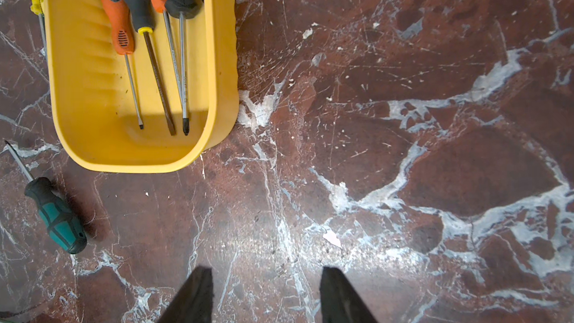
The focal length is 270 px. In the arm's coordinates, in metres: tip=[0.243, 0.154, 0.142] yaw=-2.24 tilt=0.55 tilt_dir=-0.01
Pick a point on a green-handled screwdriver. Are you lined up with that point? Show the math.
Green-handled screwdriver: at (58, 217)
Where the gripper would land: (324, 183)
Offset right in the picture ≈ -0.292 m
Offset up in the picture ≈ -0.059 m
Picture right, in the arm's axes = (cos(yaw), sin(yaw)) = (cos(-2.24), sin(-2.24)) = (-0.620, -0.784)
Picture up, in the arm's axes = (-sin(yaw), cos(yaw)) = (0.784, -0.620)
Move = offset right × picture right + offset up × picture up = -0.292 × (-0.620, -0.784) + (-0.059) × (0.784, -0.620) = (0.135, 0.266) m
New position = tip + move = (0.243, 0.154) + (0.135, 0.266) = (0.378, 0.420) m
Distance to move = √(0.135² + 0.266²) = 0.298 m
Lined up (within 0.02 m)? 0.298 ≥ 0.02, so no
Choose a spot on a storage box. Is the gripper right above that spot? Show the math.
Storage box: at (223, 50)
Where the gripper would land: (324, 183)
Offset right in the picture ≈ -0.068 m
Offset up in the picture ≈ 0.097 m
Picture right, in the arm's axes = (cos(yaw), sin(yaw)) = (cos(-2.24), sin(-2.24)) = (-0.620, -0.784)
Picture up, in the arm's axes = (-sin(yaw), cos(yaw)) = (0.784, -0.620)
Move = offset right × picture right + offset up × picture up = -0.068 × (-0.620, -0.784) + 0.097 × (0.784, -0.620) = (0.118, -0.007) m
New position = tip + move = (0.243, 0.154) + (0.118, -0.007) = (0.361, 0.147) m
Distance to move = √(0.118² + (-0.007)²) = 0.118 m
Lined up (within 0.02 m)? 0.118 ≥ 0.02, so no
